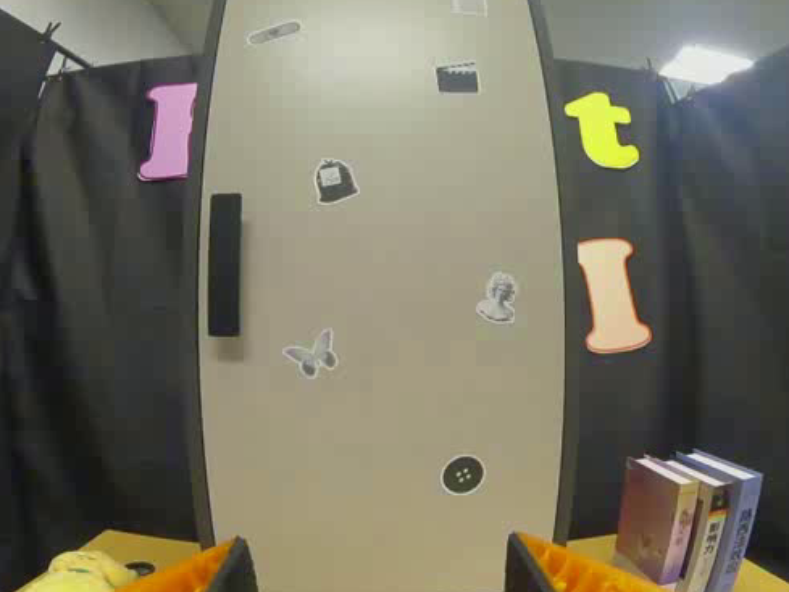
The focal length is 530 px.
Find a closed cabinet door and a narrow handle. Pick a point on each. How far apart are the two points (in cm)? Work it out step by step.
Closed cabinet door: at (381, 286), depth ≈ 45.8 cm
Narrow handle: at (223, 265), depth ≈ 44.1 cm
Gap across the image ≈ 13.9 cm
Depth gap = 45.8 - 44.1 = 1.7 cm
Straight-line distance = sqrt(gap across the image^2 + depth gap^2) = sqrt(13.9^2 + 1.7^2) = 14.0 cm
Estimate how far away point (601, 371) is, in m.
1.164
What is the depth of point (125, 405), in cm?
100.1
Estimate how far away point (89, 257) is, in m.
1.012
